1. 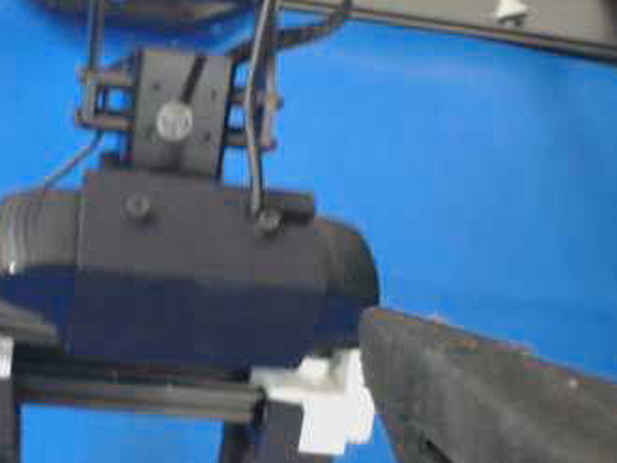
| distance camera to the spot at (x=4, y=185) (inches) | 22.8 |
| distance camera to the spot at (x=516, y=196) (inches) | 26.6 |
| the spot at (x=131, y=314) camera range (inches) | 9.8 |
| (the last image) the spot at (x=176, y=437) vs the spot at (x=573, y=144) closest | spot at (x=176, y=437) |
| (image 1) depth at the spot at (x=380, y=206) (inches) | 25.1 |
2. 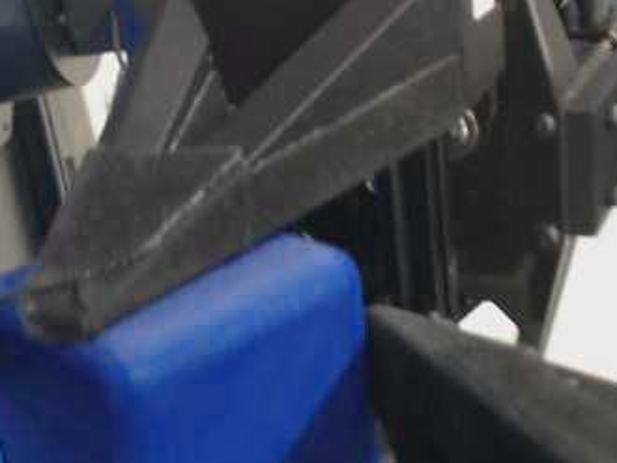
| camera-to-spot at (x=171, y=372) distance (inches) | 5.8 |
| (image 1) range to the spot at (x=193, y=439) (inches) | 19.2 |
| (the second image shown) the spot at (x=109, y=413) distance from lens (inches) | 5.5 |
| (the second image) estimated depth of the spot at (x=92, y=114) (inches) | 37.7 |
